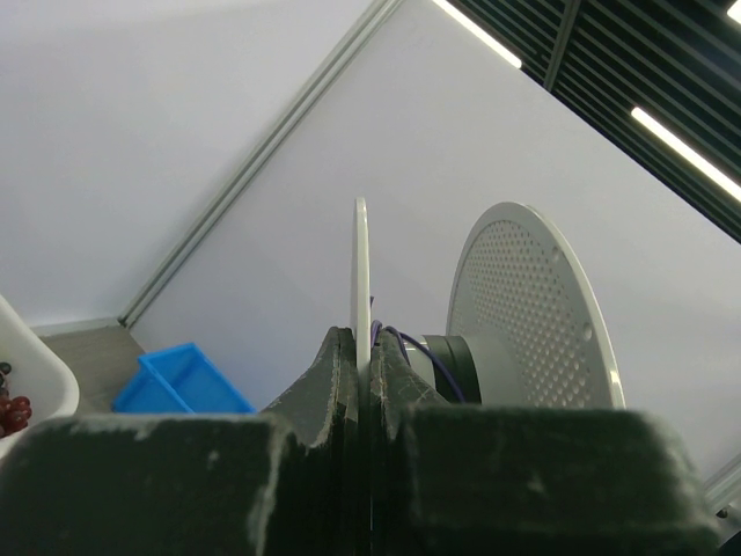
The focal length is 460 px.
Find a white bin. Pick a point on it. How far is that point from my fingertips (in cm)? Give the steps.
Where the fingertips would meet: at (361, 336), depth: about 14.9 cm
White bin: at (39, 377), depth: about 58.1 cm
Forward = object depth - fingertip depth = 58.1 - 14.9 = 43.2 cm
Right of the fingertips: about -42.6 cm
Down from the fingertips: about 10.7 cm
Total distance = sqrt(forward^2 + right^2 + down^2) = sqrt(43.2^2 + (-42.6)^2 + 10.7^2) = 61.6 cm
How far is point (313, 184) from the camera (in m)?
0.928
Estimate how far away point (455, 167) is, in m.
0.865
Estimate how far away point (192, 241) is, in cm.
97.0
